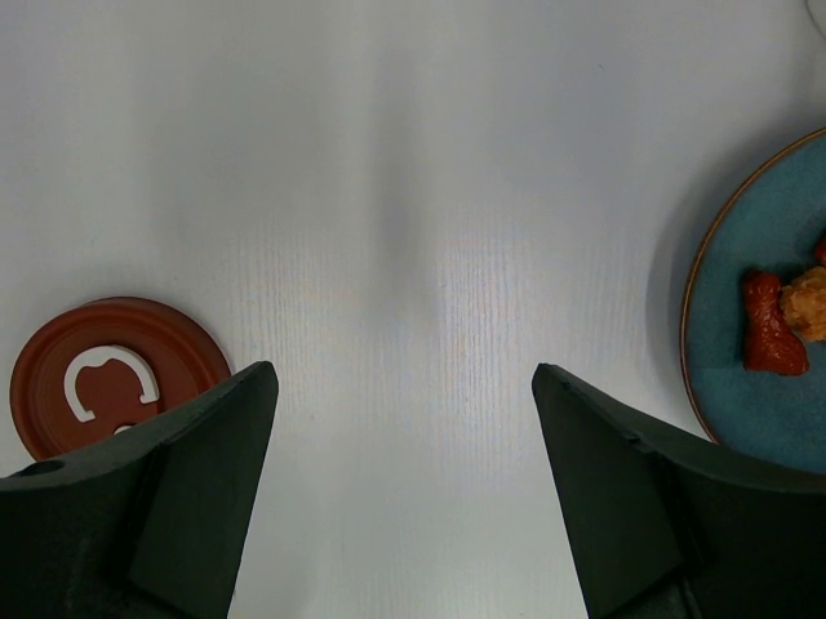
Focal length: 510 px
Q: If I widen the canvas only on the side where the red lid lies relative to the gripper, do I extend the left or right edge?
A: left
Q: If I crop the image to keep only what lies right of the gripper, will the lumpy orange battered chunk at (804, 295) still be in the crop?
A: yes
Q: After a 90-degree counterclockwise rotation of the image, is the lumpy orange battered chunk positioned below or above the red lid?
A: above
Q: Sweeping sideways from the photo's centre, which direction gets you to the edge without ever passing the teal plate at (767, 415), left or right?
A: left
